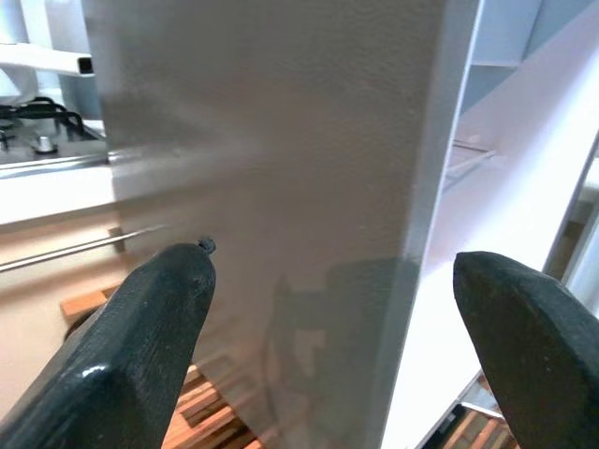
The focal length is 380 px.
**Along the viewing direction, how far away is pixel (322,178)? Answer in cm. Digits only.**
19.7

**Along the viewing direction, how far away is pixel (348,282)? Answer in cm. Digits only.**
20.5

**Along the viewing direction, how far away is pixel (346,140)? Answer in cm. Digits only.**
17.8

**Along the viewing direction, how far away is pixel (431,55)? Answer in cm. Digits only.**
14.1

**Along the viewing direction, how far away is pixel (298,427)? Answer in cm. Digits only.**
29.3

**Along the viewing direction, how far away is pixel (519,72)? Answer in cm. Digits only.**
44.3

